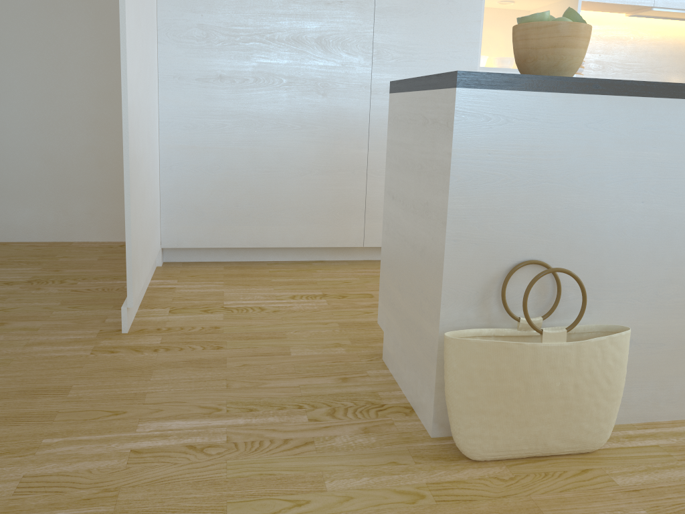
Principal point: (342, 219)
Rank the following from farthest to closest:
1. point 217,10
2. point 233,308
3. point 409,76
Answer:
point 409,76 > point 217,10 > point 233,308

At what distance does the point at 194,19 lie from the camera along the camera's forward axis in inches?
116

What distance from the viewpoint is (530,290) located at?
155cm

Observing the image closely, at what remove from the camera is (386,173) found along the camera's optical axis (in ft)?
6.62

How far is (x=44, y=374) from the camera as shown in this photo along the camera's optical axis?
1.85 meters

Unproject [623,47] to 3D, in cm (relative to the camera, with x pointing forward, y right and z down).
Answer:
(405, 192, -117)

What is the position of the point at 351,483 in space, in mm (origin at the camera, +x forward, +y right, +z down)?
(1367, 21, 609)

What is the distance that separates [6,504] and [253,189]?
81.5 inches

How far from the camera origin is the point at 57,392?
1739 millimetres

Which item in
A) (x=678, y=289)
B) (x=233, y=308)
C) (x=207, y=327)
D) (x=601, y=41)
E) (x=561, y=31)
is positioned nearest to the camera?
(x=561, y=31)

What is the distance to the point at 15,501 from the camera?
4.14 ft

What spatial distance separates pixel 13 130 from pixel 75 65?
0.53 meters

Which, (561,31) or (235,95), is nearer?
(561,31)

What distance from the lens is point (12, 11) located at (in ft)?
10.9

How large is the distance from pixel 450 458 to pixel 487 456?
0.09 m

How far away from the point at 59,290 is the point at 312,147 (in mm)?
1415

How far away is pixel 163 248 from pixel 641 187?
2.43 metres

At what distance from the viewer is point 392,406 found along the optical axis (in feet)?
5.69

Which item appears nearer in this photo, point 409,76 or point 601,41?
point 409,76

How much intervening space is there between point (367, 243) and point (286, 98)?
91cm

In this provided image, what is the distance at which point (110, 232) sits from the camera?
365 centimetres

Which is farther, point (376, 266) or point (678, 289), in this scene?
point (376, 266)

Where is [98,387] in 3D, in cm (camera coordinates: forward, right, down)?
(178, -74, 50)
